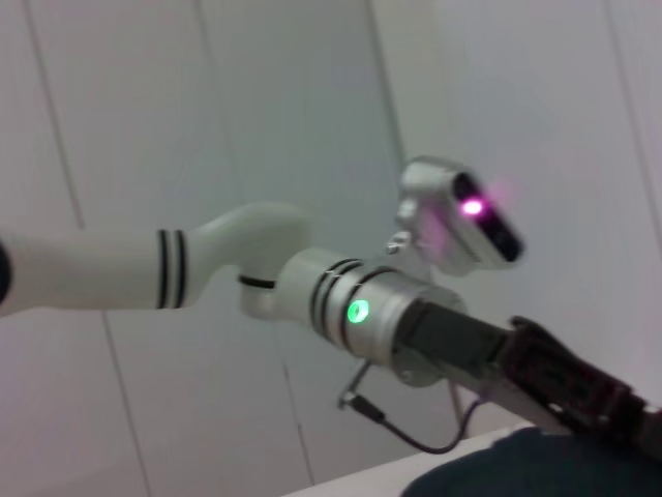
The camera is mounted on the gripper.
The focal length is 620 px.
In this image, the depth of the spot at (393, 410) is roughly 116.0 cm.
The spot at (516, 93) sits 82.4 cm from the camera.
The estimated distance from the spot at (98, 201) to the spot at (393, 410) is 64.7 cm.
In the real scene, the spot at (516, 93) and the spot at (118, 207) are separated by 69.0 cm, point to point.
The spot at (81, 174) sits 108.7 cm from the camera.
